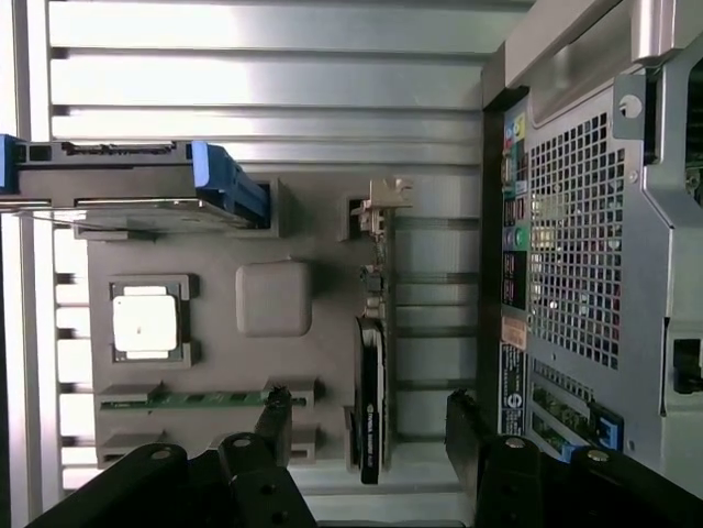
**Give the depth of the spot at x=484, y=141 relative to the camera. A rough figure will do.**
Around 30 centimeters

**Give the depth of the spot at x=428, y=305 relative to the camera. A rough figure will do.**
Around 32 centimeters

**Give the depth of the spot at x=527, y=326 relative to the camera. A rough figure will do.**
Around 26 centimeters

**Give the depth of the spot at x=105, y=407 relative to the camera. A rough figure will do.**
Around 28 centimeters

